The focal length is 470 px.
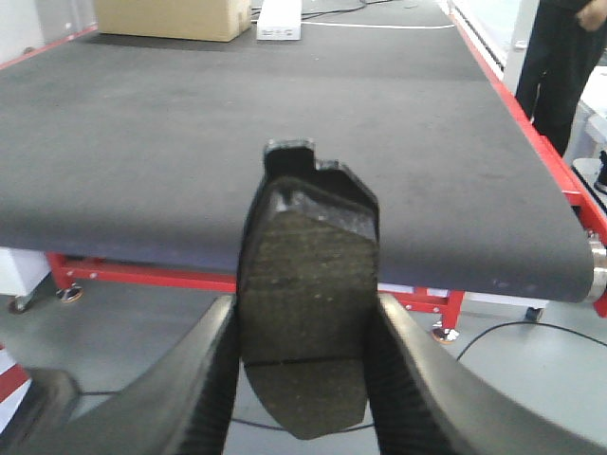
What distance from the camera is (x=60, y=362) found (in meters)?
1.477

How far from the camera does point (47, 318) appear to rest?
1.634m

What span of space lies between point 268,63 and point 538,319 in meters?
1.196

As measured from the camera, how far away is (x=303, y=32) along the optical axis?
5.137 ft

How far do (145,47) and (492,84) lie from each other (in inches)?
37.78

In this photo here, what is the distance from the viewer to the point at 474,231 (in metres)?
0.621

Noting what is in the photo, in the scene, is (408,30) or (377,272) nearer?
(377,272)

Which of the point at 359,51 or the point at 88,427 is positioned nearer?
the point at 88,427

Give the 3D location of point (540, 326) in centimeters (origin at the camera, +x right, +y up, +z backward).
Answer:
(80.4, -39.1, -159.3)

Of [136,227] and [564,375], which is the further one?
[564,375]

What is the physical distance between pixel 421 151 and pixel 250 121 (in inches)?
13.11

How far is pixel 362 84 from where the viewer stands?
1119 millimetres

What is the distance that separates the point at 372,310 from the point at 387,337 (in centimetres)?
1.4

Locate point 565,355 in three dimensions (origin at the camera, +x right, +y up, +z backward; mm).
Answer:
(836, -460, -1495)

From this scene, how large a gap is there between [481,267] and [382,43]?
41.04 inches

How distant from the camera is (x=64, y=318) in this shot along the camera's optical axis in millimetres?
1632

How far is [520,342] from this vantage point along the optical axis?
60.37 inches

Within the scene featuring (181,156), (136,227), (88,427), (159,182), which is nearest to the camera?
(88,427)

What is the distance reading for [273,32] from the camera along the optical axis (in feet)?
4.809

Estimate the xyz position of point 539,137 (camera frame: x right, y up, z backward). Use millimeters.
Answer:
(402, 125, -800)

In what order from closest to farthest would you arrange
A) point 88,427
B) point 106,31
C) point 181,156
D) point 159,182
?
point 88,427, point 159,182, point 181,156, point 106,31

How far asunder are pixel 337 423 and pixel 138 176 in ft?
2.145

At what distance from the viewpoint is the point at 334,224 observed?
0.351ft
